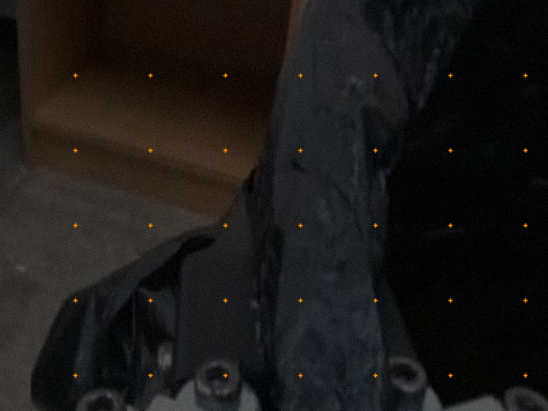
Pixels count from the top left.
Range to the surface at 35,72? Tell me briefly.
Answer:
The camera is 86.6 cm from the surface at 35,72.
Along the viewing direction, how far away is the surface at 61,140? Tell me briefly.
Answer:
Maybe 88.4 cm.
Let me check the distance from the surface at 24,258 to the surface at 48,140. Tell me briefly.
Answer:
Estimated: 18.7 cm.
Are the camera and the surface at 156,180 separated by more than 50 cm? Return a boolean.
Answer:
True
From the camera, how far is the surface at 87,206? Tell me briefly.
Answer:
85.4 cm, roughly.
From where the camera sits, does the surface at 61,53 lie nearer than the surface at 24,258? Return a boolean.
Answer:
False
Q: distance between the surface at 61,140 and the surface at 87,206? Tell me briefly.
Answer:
They're about 9.6 cm apart.
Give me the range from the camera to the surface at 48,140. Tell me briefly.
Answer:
About 88.8 cm from the camera.
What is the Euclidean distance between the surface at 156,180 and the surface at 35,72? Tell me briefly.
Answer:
About 22.0 cm apart.
